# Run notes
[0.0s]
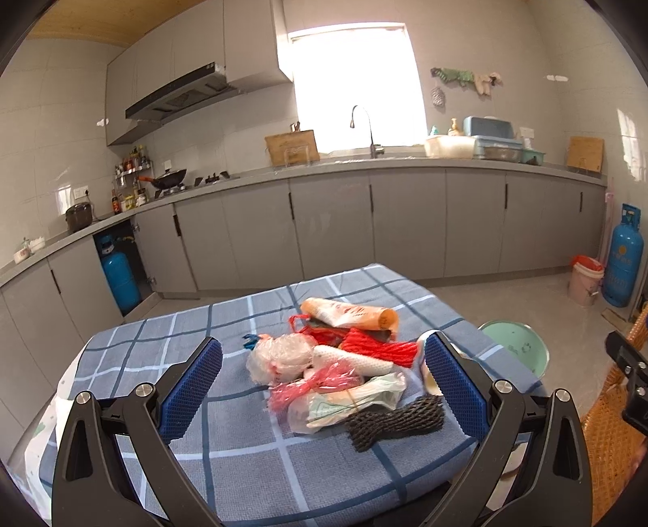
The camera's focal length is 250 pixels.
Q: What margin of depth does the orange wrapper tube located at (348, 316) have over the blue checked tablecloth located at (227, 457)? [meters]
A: About 0.16 m.
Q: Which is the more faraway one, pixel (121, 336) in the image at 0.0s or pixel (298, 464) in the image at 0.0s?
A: Pixel (121, 336) in the image at 0.0s.
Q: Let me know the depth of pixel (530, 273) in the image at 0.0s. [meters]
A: About 1.29 m.
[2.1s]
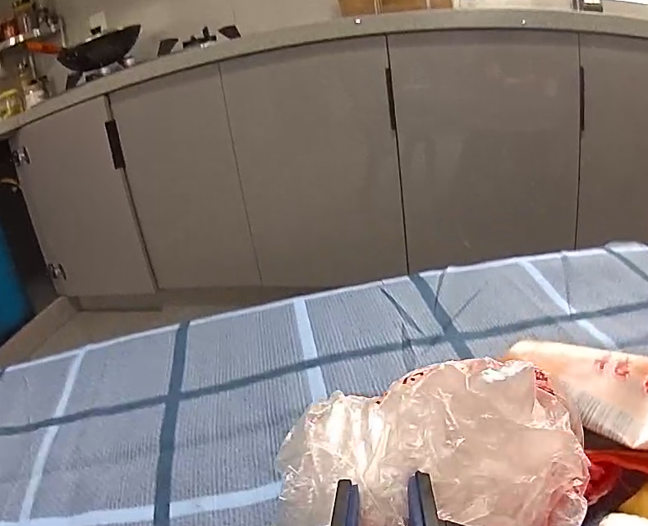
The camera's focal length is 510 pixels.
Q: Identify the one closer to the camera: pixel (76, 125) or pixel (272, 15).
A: Pixel (76, 125).
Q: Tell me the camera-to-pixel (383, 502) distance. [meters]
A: About 0.12 m.
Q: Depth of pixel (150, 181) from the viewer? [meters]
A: About 1.43 m.
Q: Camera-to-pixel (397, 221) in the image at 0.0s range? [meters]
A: About 1.30 m.
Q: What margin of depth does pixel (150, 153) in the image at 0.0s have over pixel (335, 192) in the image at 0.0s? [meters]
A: About 0.56 m.
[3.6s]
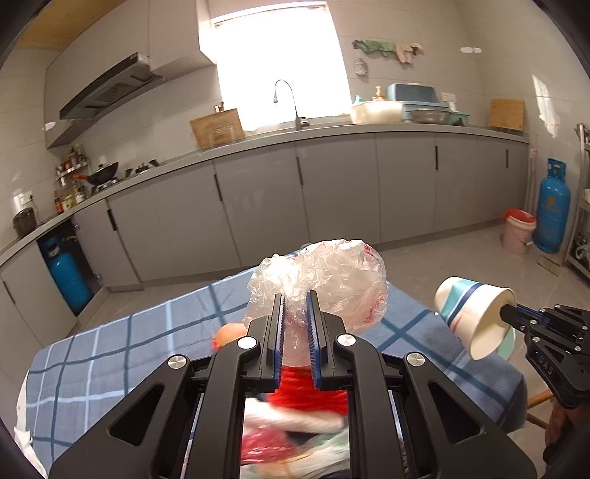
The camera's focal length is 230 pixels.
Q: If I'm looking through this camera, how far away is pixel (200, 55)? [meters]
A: About 1.02 m.
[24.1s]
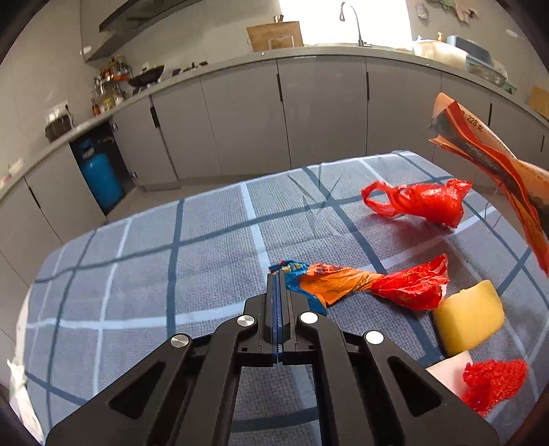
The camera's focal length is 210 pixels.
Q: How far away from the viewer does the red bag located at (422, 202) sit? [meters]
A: About 0.19 m.
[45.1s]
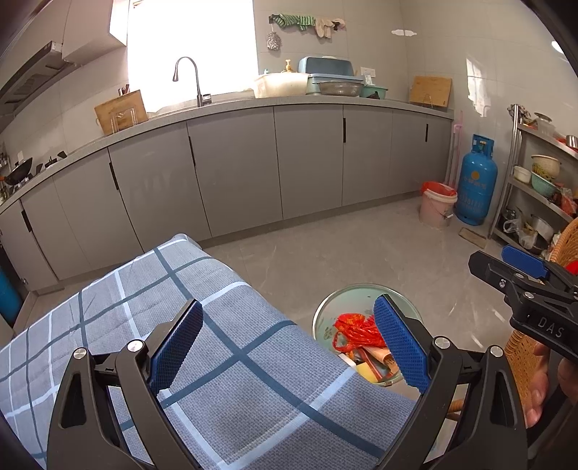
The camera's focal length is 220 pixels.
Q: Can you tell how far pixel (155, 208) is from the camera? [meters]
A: About 1.01 m.
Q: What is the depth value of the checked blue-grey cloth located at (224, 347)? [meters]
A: About 0.24 m.
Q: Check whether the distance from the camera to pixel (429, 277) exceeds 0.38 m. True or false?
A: True.
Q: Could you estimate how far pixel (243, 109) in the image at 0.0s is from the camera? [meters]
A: About 1.63 m.
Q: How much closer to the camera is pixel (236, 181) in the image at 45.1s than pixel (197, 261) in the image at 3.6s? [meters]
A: 0.22 m.
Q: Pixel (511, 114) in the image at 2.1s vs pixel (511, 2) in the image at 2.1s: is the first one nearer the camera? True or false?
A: True.
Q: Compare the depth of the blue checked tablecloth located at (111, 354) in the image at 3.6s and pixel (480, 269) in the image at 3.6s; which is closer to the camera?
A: The blue checked tablecloth located at (111, 354) in the image at 3.6s.
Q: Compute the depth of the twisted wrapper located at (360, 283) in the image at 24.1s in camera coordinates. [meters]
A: About 0.16 m.
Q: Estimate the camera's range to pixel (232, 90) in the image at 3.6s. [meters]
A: About 1.37 m.
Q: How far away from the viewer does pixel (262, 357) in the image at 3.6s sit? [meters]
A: About 0.07 m.
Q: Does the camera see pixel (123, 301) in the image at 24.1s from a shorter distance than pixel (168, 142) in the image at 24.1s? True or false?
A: True.
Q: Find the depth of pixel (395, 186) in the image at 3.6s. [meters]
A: About 1.17 m.
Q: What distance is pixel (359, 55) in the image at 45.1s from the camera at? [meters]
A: About 1.38 m.
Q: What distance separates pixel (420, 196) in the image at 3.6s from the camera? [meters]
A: About 1.20 m.
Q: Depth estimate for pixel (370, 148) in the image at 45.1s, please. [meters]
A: About 1.26 m.
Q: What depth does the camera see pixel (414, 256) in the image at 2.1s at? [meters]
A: About 1.29 m.
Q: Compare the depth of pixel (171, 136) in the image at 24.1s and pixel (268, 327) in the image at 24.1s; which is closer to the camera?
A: Pixel (268, 327) in the image at 24.1s.
